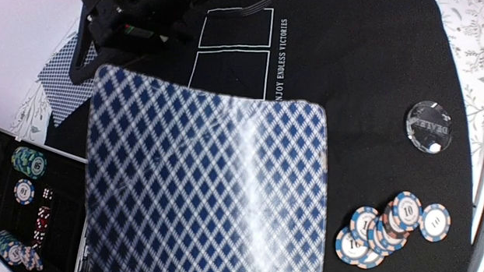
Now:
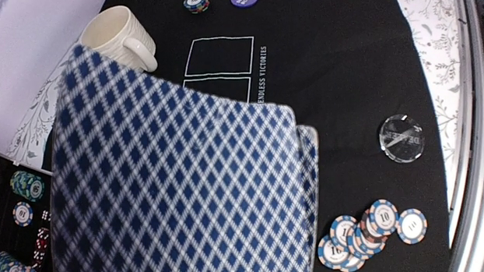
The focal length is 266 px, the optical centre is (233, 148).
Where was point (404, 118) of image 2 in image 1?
[433, 105]
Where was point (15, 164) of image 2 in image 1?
[18, 139]
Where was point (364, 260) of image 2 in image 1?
[383, 257]
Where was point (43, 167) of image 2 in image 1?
[46, 143]
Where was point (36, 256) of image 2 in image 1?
[36, 236]
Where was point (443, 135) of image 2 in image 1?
[471, 126]
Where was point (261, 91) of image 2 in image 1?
[281, 66]
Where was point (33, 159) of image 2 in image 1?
[37, 134]
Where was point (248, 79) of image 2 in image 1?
[267, 52]
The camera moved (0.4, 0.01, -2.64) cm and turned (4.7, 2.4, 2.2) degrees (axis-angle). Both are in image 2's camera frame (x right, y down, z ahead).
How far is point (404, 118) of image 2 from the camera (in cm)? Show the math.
In image 1: (433, 105)
Lens distortion: too large to triangulate
Estimated depth ~ 28.7 cm
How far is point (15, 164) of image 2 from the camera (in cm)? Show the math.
In image 1: (18, 139)
Lens distortion: too large to triangulate
Estimated depth ~ 33.7 cm
